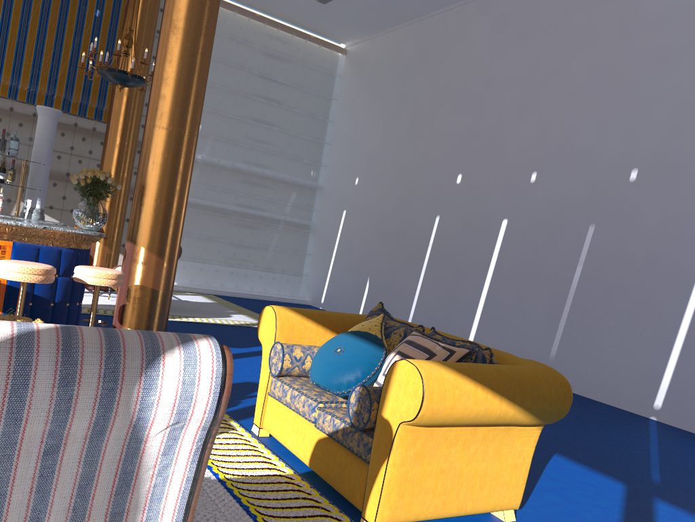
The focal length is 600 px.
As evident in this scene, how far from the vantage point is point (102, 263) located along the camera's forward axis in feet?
31.5

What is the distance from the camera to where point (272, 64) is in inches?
494

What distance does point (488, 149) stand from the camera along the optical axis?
30.8 feet

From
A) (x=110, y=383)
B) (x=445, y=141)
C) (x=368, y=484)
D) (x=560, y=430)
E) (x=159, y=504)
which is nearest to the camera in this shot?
(x=110, y=383)

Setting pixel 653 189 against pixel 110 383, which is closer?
pixel 110 383

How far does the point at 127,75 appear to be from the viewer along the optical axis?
7949mm

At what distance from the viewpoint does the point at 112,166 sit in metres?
9.56

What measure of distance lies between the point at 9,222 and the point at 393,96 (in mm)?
8344

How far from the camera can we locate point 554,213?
26.9 feet

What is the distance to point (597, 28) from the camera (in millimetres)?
7992

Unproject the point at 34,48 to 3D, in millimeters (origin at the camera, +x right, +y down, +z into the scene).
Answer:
(-5529, -3703, 10202)

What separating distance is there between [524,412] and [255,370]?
3424mm

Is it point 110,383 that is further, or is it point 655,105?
point 655,105

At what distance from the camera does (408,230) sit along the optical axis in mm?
10773

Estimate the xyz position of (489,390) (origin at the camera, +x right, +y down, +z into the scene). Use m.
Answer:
(0.58, 0.56, 2.74)

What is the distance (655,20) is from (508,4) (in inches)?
107

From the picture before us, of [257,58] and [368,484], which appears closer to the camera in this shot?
[368,484]

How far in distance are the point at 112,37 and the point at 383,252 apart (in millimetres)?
6253

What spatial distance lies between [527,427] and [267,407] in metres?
1.60

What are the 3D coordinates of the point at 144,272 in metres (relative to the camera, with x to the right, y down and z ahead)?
(-2.00, 0.04, 5.58)

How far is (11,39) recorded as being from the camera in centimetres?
1001

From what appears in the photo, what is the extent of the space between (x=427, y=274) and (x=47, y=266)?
22.0 ft

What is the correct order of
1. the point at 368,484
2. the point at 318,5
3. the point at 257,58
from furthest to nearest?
the point at 257,58
the point at 318,5
the point at 368,484
